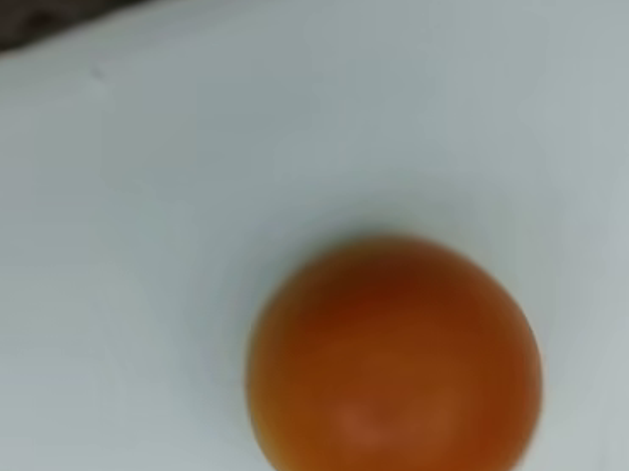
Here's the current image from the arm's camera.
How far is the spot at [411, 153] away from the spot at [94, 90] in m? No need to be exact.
0.08
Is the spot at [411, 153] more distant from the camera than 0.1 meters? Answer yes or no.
yes
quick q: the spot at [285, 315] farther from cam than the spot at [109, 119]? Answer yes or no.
no
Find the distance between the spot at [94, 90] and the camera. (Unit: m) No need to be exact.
0.24
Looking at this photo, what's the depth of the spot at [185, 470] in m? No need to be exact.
0.24
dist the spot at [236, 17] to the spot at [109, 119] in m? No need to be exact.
0.04
